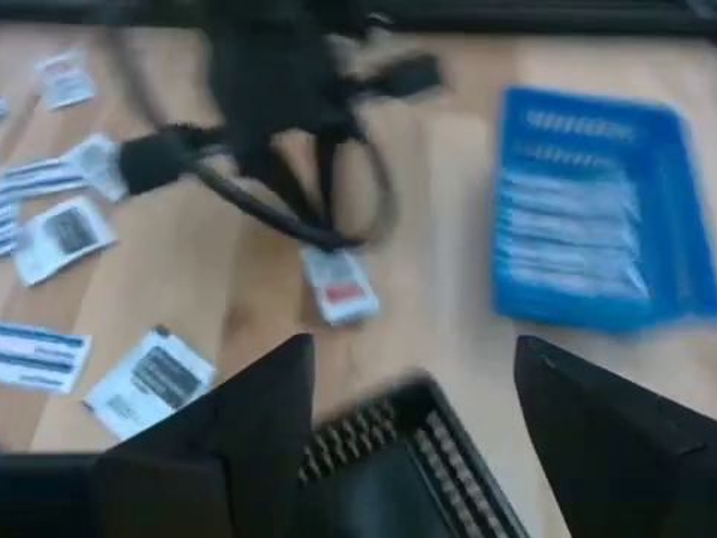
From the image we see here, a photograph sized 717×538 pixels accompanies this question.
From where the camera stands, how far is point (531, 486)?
24.2 cm

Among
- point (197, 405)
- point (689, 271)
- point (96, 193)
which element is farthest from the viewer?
point (96, 193)

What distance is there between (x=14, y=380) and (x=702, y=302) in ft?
1.214

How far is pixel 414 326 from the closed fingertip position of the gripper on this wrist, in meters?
0.181

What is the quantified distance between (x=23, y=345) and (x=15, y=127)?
19.1 centimetres

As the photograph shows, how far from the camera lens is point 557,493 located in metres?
0.086

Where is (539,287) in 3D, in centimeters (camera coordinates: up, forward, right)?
(-1.0, 24.7, 9.4)

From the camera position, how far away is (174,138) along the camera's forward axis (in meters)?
0.256

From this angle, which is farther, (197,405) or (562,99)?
(562,99)

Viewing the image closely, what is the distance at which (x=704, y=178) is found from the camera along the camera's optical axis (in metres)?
0.346

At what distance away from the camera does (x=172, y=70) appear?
0.409m

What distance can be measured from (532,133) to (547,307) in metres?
0.134

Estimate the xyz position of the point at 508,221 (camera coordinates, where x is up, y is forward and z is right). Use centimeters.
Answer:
(3.1, 32.1, 10.0)

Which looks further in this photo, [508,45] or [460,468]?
[508,45]

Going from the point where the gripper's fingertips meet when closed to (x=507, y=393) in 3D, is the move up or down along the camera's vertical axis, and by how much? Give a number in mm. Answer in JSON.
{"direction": "down", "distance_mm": 50}

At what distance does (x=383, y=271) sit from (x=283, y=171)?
0.089 metres

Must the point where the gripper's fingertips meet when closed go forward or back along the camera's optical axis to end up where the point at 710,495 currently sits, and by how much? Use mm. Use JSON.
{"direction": "back", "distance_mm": 57}

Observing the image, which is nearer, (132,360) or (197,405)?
(197,405)

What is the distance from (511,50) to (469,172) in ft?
0.504

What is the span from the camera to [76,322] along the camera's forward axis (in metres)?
0.291

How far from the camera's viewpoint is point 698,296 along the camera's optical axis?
244mm

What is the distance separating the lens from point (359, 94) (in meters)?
0.263

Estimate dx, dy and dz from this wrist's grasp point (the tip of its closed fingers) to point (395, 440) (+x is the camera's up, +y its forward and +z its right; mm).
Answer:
(-70, 142, 6)

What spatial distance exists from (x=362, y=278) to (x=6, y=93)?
335 millimetres

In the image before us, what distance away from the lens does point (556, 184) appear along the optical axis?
33.7 centimetres

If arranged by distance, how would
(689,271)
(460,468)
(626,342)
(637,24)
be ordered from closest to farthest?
(460,468), (689,271), (626,342), (637,24)

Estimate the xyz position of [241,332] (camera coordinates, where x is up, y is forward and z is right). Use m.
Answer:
(-0.037, 0.286, -0.069)
